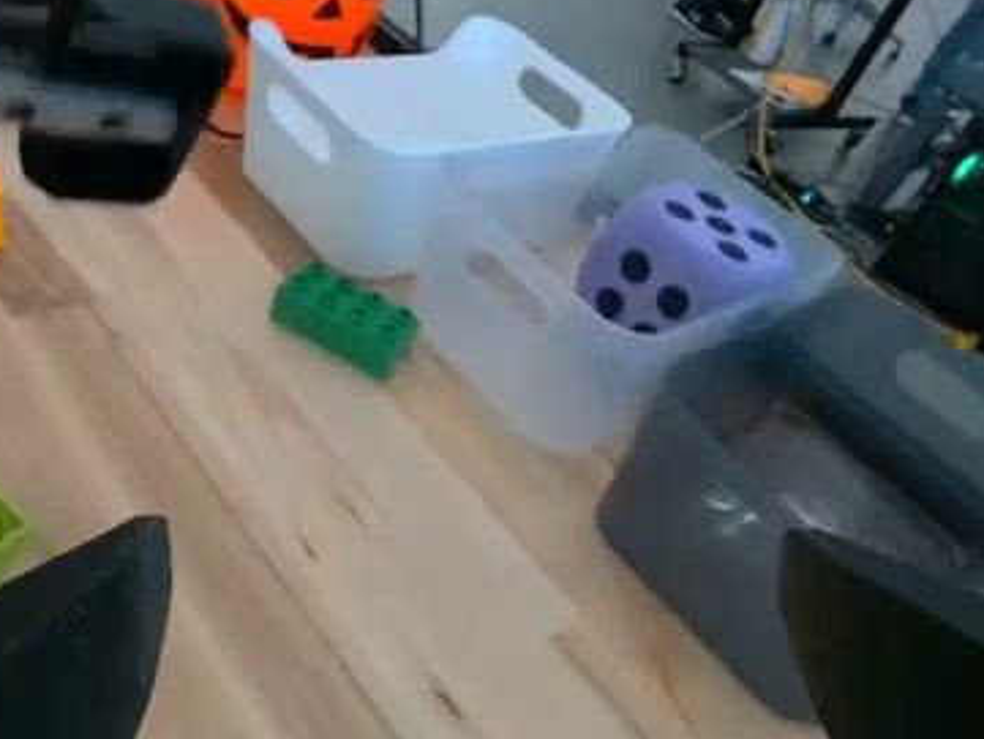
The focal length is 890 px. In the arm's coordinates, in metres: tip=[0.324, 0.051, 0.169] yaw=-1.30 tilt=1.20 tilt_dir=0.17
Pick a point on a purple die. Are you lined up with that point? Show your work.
Purple die: at (688, 254)
Where the gripper would land if it went straight down: below the image
Error right in the image ≈ 0.156 m
Error up in the image ≈ 0.288 m
Image right, in the arm's axes = (cos(yaw), sin(yaw)) = (cos(-1.30), sin(-1.30)) = (0.267, -0.964)
Image up, in the arm's axes = (-sin(yaw), cos(yaw)) = (0.964, 0.267)
Move = error right × image right + error up × image up = 0.156 × (0.267, -0.964) + 0.288 × (0.964, 0.267) = (0.319, -0.073) m
New position = tip + move = (0.324, 0.051) + (0.319, -0.073) = (0.643, -0.022) m
Length of the move = √(0.319² + (-0.073)²) = 0.327 m
Lined up (within 0.02 m)? 0.327 ≥ 0.02, so no
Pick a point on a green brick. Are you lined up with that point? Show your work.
Green brick: at (336, 312)
Where the gripper would land if it went straight down: below the image
Error right in the image ≈ 0.000 m
Error up in the image ≈ 0.266 m
Image right, in the arm's axes = (cos(yaw), sin(yaw)) = (cos(-1.30), sin(-1.30)) = (0.267, -0.964)
Image up, in the arm's axes = (-sin(yaw), cos(yaw)) = (0.964, 0.267)
Move = error right × image right + error up × image up = 0.000 × (0.267, -0.964) + 0.266 × (0.964, 0.267) = (0.256, 0.071) m
New position = tip + move = (0.324, 0.051) + (0.256, 0.071) = (0.580, 0.122) m
Length of the move = √(0.256² + 0.071²) = 0.266 m
Lined up (within 0.02 m)? 0.266 ≥ 0.02, so no
